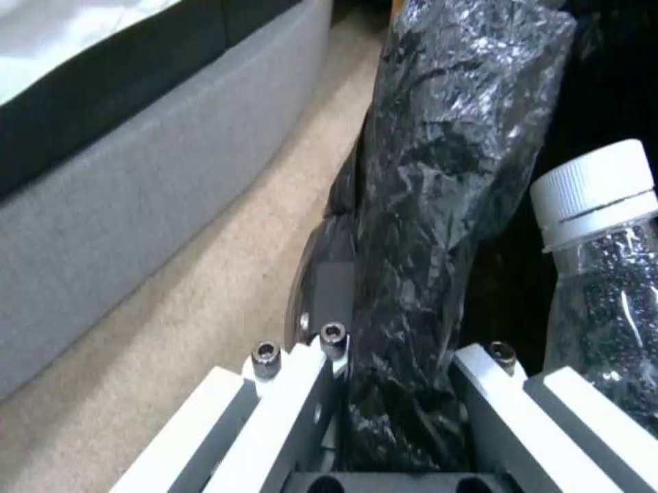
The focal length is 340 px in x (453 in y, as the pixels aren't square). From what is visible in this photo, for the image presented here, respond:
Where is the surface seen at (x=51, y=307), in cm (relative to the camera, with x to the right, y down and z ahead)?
(-33.3, 5.1, 39.4)

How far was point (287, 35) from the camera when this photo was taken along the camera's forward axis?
0.652 m

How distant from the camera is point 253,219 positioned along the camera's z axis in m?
0.601

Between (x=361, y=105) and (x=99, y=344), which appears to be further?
(x=361, y=105)

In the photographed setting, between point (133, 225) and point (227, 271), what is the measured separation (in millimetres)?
141

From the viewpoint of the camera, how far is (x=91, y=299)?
1.434ft

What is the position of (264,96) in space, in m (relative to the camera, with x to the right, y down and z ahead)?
(-0.123, -0.211, 0.616)

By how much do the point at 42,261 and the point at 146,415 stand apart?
0.571ft

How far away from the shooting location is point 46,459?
369mm

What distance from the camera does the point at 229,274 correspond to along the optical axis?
530mm

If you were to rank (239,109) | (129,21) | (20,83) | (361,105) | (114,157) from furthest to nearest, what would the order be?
(361,105)
(239,109)
(114,157)
(129,21)
(20,83)

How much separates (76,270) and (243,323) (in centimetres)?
20.9

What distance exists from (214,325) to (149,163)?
18.6 centimetres

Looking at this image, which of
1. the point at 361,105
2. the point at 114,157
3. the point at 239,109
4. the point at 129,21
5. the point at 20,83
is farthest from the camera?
the point at 361,105

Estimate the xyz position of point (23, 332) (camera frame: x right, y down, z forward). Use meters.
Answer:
(-0.351, 0.071, 0.379)

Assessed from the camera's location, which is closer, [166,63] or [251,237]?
[166,63]

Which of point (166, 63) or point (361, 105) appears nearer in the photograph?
point (166, 63)

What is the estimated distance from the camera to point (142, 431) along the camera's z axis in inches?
15.45

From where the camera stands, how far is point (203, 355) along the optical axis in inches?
17.74

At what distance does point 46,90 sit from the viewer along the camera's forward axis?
0.998ft

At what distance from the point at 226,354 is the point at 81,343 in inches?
7.61

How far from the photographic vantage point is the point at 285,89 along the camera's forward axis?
68.6 centimetres

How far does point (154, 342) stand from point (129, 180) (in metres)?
0.165
